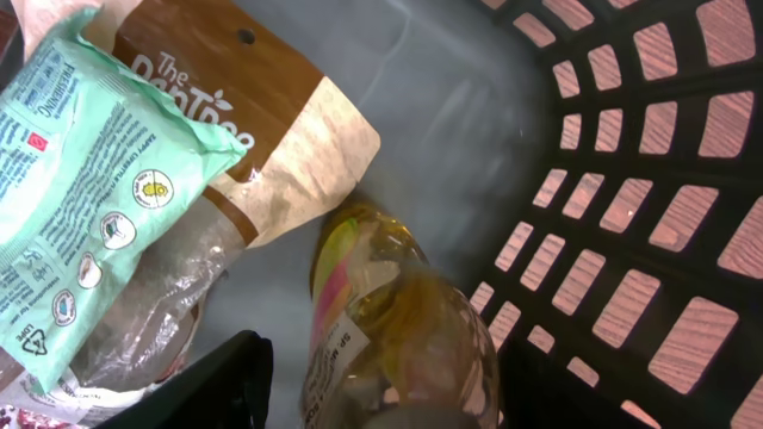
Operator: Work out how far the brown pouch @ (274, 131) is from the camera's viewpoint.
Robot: 15.5 cm
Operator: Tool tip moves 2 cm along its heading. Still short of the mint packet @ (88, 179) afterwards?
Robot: Yes
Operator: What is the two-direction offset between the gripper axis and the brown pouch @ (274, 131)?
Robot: 4.2 cm to the left, 3.4 cm up
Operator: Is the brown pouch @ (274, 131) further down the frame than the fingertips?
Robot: No
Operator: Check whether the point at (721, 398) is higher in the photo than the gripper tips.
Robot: No
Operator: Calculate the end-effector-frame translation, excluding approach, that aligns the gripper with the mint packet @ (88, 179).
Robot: 9.9 cm to the left, 2.6 cm up
